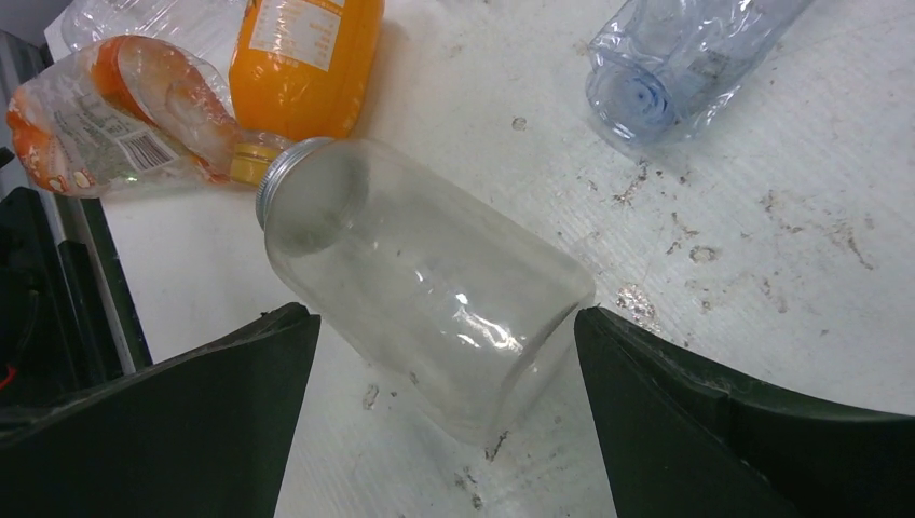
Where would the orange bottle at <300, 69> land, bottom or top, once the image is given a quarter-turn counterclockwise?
bottom
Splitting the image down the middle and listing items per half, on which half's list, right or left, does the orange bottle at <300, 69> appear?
left
